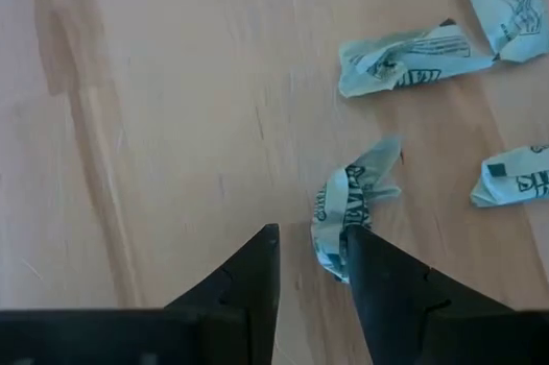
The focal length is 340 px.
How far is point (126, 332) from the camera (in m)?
0.035
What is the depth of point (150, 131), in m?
0.128
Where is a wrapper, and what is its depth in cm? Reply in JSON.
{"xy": [328, 249], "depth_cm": 10.9}
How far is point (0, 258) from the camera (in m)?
0.117
